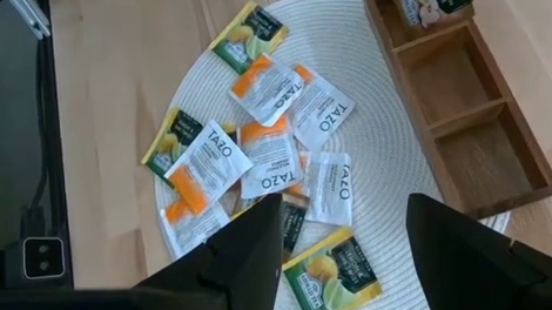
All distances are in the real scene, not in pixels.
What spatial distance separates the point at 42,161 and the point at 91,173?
0.075 m

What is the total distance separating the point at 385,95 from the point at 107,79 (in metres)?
0.354

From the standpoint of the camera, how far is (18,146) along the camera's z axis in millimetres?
535

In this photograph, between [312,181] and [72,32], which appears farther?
[72,32]

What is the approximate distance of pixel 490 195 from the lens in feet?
1.015

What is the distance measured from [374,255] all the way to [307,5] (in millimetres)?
282

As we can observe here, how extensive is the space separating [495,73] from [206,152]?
282mm

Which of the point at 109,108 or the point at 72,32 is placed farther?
the point at 72,32

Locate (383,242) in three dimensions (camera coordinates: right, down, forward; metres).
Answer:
(0.098, 0.079, 0.340)

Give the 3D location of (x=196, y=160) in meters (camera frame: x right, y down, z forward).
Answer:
(-0.081, 0.005, 0.411)

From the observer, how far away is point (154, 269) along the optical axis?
41.9cm

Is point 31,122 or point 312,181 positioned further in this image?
point 31,122

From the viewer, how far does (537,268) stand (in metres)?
0.059

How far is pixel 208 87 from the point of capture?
44.9 cm

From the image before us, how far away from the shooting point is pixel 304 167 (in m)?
0.376

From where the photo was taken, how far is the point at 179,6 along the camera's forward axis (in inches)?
19.59

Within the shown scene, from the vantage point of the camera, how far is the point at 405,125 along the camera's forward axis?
357mm

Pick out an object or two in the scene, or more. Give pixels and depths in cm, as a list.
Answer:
- packets (275, 154): 38.4 cm
